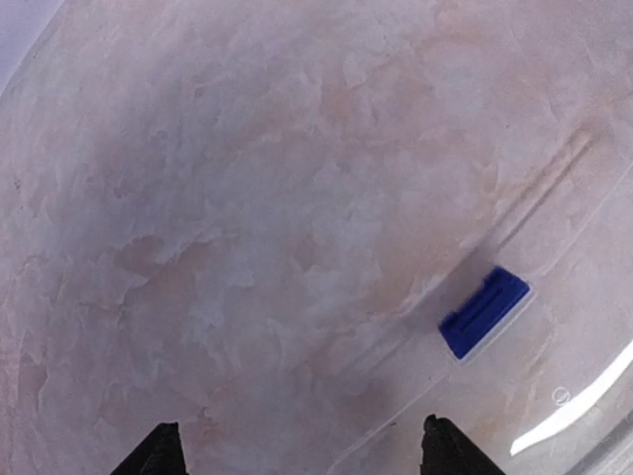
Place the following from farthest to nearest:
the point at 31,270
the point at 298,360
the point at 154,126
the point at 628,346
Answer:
the point at 31,270
the point at 154,126
the point at 298,360
the point at 628,346

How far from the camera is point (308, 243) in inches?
5.18

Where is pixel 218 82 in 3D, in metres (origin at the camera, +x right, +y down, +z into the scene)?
(-0.038, -0.061, 0.152)

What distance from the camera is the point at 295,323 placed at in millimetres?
130

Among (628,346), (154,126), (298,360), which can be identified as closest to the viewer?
(628,346)

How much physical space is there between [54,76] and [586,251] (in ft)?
0.89

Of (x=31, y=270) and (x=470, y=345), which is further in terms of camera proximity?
(x=31, y=270)

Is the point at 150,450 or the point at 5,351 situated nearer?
the point at 150,450

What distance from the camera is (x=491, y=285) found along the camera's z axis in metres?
0.11

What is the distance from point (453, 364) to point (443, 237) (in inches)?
1.45

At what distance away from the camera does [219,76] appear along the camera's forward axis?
15.3cm

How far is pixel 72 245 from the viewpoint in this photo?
17.3 centimetres

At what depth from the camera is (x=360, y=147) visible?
129mm

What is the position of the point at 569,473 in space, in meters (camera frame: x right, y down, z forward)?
(0.076, 0.070, 0.094)

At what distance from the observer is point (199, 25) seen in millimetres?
161

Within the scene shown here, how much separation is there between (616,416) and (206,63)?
193 mm

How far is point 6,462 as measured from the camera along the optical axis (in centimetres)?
18.7

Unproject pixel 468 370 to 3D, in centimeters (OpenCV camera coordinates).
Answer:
(4.4, 3.8, 11.0)

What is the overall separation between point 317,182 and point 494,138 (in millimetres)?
58

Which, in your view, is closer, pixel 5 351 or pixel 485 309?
pixel 485 309

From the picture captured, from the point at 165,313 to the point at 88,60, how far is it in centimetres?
14.8

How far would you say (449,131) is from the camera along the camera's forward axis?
0.12m

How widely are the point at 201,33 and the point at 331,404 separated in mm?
155
